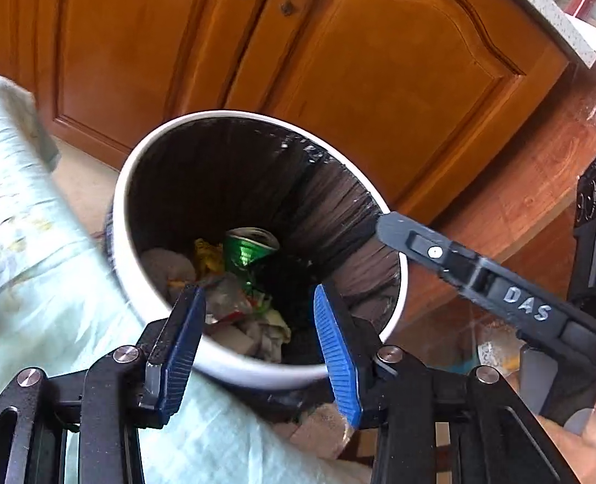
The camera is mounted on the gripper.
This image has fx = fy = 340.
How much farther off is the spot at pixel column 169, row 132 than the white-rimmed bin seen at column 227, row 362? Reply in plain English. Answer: Roughly 5.9 centimeters.
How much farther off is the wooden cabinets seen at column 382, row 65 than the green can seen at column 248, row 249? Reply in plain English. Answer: Roughly 13.8 centimeters.
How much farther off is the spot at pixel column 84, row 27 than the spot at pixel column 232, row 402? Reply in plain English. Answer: Roughly 25.9 centimeters.
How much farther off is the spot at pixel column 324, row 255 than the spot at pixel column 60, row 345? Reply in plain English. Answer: Roughly 17.9 centimeters.
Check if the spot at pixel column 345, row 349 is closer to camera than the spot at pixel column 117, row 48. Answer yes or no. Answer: yes
